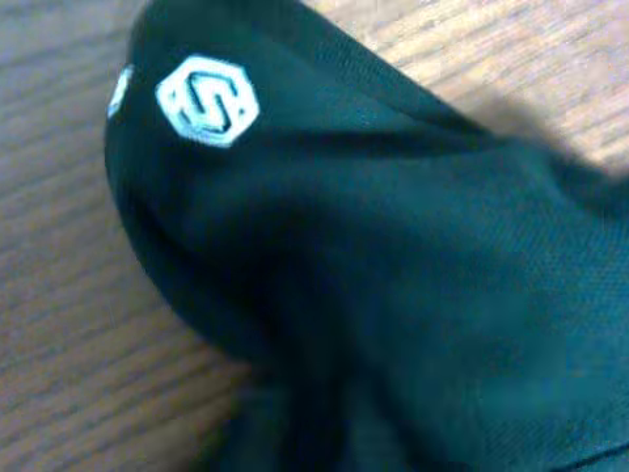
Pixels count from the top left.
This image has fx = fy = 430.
<question>Would the white hexagon logo at (205, 93) go between two walls 0.38 inches apart? Write 1 for yes and 0 for no.</question>
<answer>0</answer>
<question>If you measured straight from the white hexagon logo at (205, 93) to the garment at (467, 294) with a ruler, what would you get? Answer in a sentence.</question>
<answer>I'd say 3.0 inches.</answer>
